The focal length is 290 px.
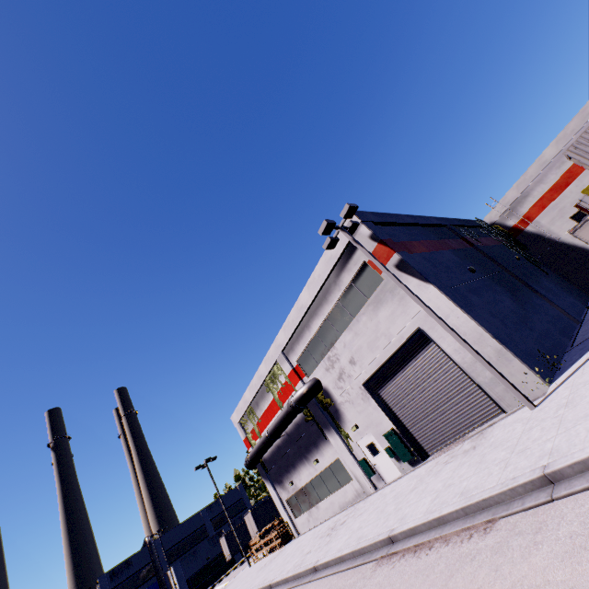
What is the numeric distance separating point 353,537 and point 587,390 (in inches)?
359

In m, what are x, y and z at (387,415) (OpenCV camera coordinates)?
(4.93, 6.39, 15.54)

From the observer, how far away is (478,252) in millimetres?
20656

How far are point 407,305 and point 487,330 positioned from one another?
11.1 feet

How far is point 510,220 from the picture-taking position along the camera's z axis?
28.3m

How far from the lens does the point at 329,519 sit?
19969 mm

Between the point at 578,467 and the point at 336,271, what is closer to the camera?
the point at 578,467

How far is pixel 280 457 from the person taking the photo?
933 inches

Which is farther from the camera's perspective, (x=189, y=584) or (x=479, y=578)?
(x=189, y=584)

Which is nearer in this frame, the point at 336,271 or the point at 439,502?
the point at 439,502

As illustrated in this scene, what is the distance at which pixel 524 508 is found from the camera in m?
5.46

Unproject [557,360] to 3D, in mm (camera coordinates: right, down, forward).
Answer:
(11222, 2810, 12578)

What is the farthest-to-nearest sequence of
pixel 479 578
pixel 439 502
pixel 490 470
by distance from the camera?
pixel 439 502 → pixel 490 470 → pixel 479 578

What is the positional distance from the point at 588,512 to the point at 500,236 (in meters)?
30.1

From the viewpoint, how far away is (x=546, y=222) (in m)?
26.4

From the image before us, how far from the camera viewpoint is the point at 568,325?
660 inches

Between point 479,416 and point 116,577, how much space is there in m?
60.5

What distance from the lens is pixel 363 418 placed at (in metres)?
16.8

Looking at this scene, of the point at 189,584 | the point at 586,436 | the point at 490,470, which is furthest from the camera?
the point at 189,584

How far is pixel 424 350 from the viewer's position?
13.9 metres

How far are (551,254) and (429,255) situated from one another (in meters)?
19.0

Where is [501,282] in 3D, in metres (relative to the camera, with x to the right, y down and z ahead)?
(12.40, -0.75, 17.67)

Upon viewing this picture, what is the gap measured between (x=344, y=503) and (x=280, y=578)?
6.64 meters
